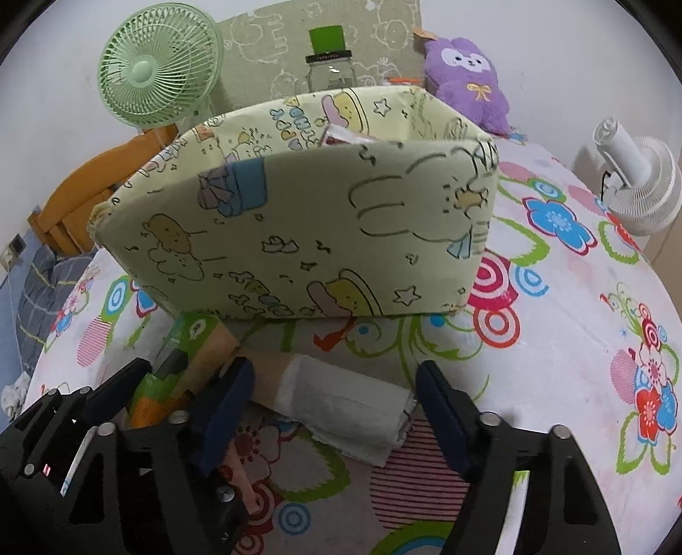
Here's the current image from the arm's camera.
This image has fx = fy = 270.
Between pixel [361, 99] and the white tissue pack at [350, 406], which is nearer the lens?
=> the white tissue pack at [350, 406]
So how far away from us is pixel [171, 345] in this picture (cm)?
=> 11.4 cm
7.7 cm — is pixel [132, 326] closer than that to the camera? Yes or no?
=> no
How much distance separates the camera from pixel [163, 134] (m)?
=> 0.445 m
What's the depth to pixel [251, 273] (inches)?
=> 4.7 in
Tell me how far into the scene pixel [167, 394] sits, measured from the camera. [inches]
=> 3.8 in
